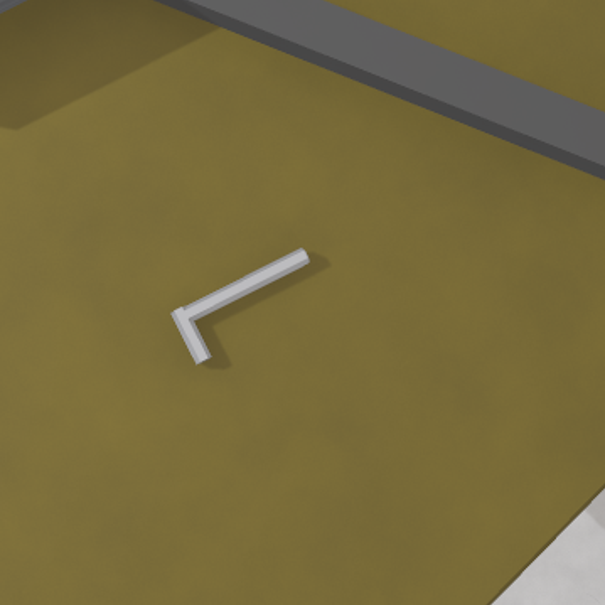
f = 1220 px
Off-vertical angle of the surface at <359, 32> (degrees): 90
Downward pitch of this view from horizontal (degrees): 81
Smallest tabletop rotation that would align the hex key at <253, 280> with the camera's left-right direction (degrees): 27
